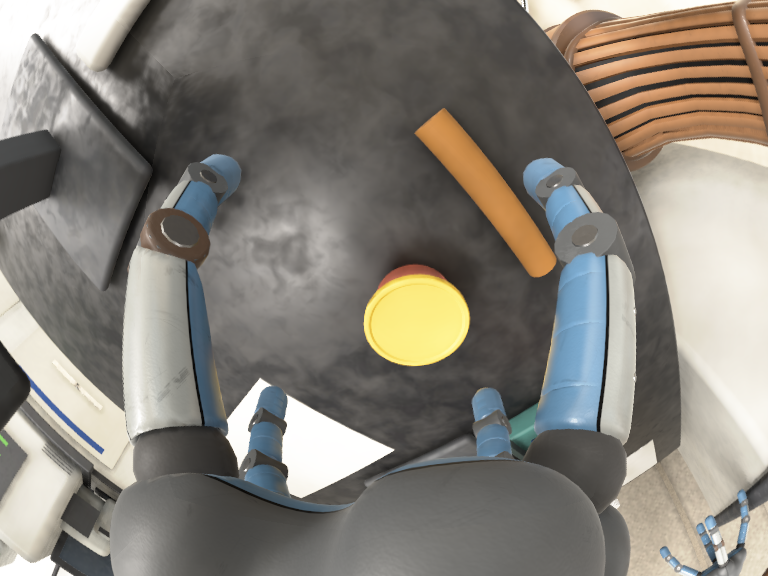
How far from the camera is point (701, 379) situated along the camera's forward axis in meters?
0.415

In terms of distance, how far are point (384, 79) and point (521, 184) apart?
17.0 centimetres

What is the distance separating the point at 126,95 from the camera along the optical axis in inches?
8.91

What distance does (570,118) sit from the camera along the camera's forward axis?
246 mm

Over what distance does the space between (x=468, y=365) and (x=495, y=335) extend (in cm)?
5.7

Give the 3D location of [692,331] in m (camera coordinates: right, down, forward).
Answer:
(0.748, 0.106, 0.479)

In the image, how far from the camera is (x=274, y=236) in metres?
0.315

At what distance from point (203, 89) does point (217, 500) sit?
1.154ft

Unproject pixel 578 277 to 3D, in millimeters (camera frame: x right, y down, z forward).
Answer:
(49, -3, 68)

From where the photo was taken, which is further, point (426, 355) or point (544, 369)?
point (544, 369)

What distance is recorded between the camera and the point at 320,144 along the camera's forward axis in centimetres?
27.1

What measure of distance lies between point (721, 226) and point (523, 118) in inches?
35.54

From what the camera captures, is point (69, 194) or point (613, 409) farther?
point (69, 194)

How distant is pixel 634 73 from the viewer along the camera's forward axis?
0.519 metres

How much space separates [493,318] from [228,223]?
32.8 cm

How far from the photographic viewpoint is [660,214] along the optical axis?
74.7 cm

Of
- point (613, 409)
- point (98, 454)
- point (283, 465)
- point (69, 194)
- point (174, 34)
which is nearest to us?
point (613, 409)

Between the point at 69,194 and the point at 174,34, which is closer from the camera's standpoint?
the point at 174,34

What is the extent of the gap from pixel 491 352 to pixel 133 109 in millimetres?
547

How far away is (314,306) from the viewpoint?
35.5 centimetres

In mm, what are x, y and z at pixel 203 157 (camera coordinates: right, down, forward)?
(-193, -140, 272)

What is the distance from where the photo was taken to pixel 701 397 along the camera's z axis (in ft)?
1.447

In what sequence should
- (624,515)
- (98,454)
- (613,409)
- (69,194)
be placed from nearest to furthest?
(613,409) → (69,194) → (624,515) → (98,454)
